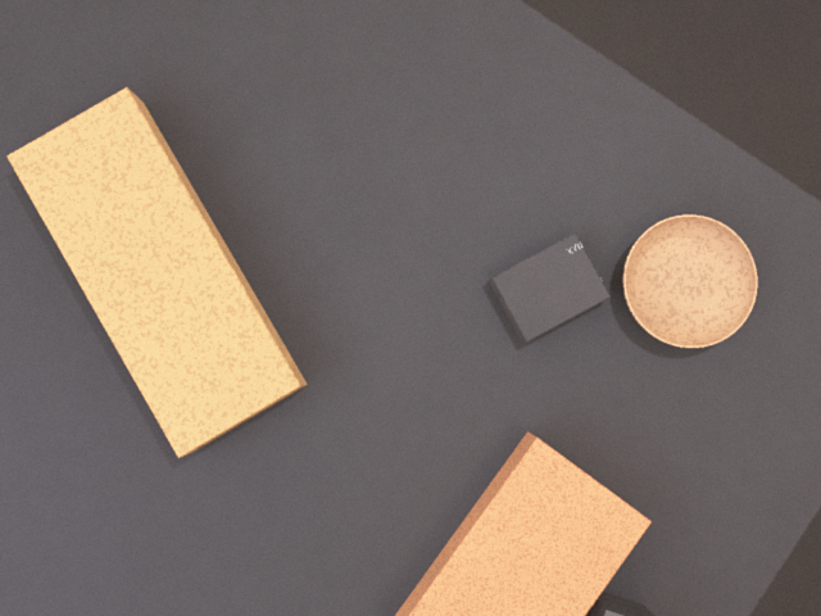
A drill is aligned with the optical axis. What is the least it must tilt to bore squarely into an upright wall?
87 degrees
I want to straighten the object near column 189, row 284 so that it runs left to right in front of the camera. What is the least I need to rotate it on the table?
59 degrees
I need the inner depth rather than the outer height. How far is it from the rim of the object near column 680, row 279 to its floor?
1.9 cm
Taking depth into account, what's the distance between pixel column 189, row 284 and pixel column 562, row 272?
23.4 cm
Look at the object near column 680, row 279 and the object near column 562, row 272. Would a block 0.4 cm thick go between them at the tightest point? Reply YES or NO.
YES
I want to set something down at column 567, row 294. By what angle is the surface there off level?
0 degrees
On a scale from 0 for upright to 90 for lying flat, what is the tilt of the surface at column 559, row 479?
90 degrees
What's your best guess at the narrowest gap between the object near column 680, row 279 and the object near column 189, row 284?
21.0 cm
